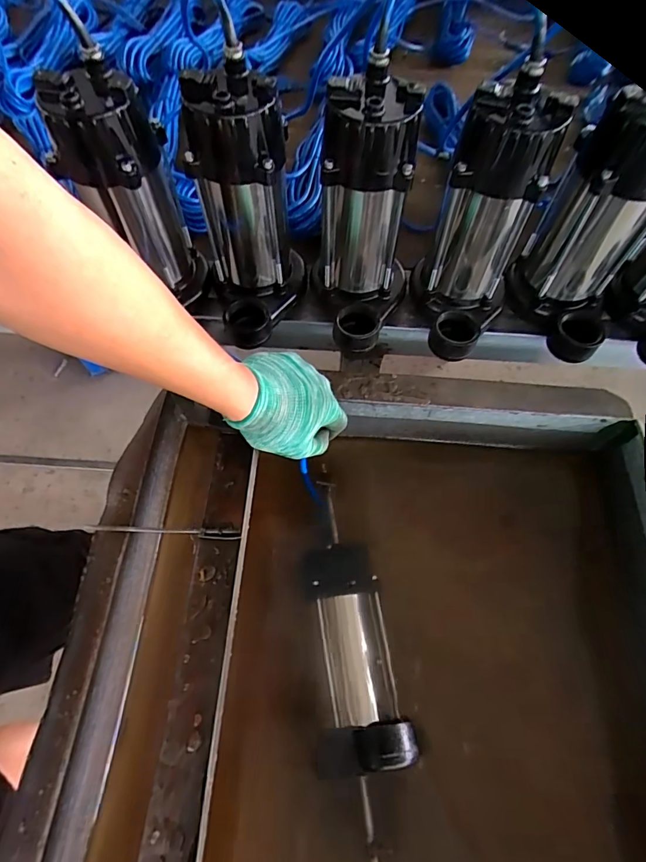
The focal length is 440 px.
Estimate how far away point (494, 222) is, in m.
0.422
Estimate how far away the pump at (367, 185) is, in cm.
47.8
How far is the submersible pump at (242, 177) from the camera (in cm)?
47.4
